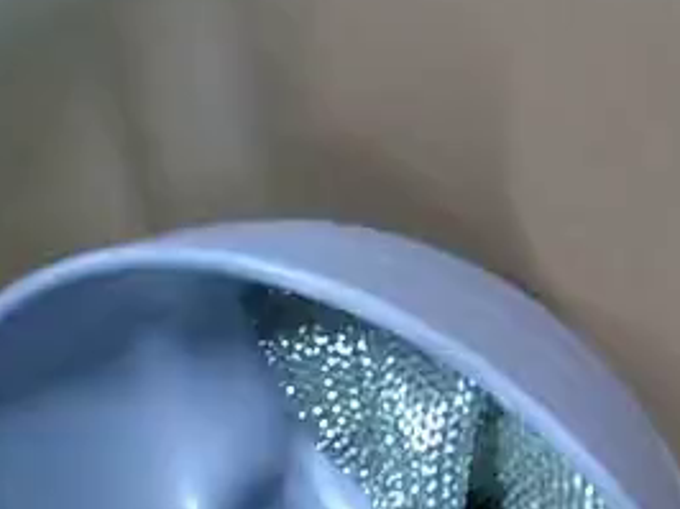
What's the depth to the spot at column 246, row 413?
Roughly 20.0 cm from the viewpoint.
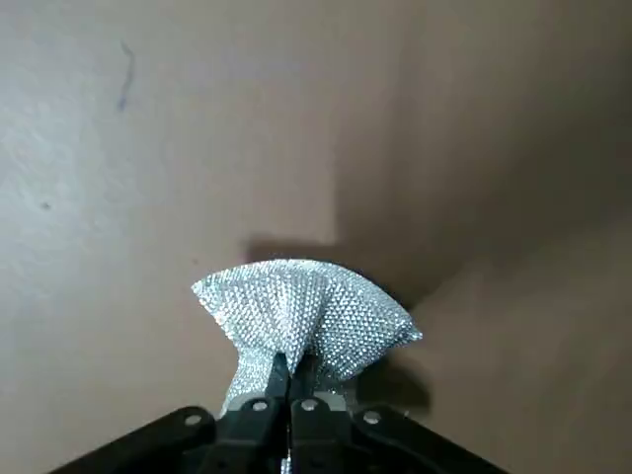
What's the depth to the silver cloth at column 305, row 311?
Roughly 13.8 cm from the viewpoint.
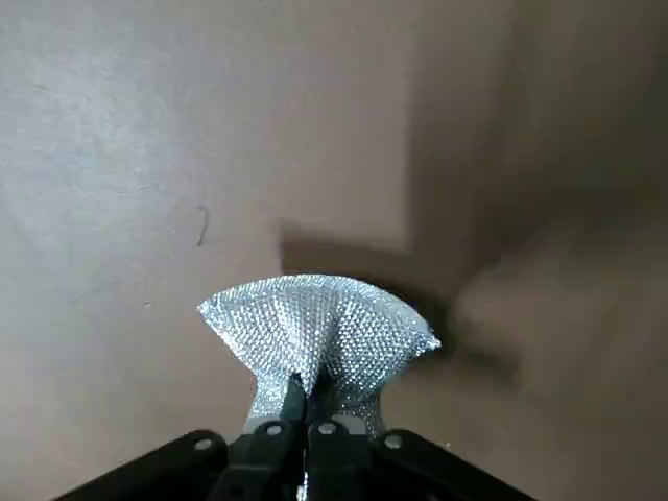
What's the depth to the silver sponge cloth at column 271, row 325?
Roughly 14.5 cm from the viewpoint.
